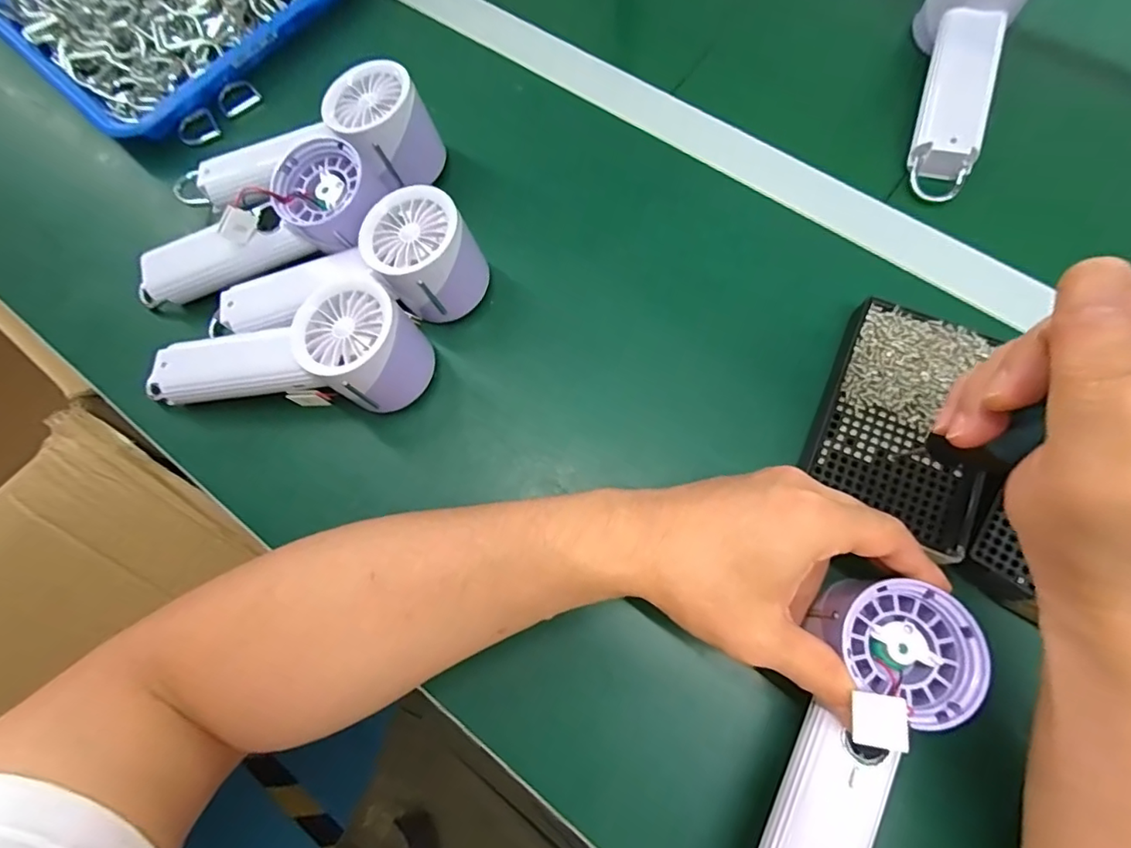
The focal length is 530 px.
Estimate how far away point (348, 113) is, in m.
0.358
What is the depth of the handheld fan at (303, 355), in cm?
34.2
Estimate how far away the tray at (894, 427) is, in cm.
31.3
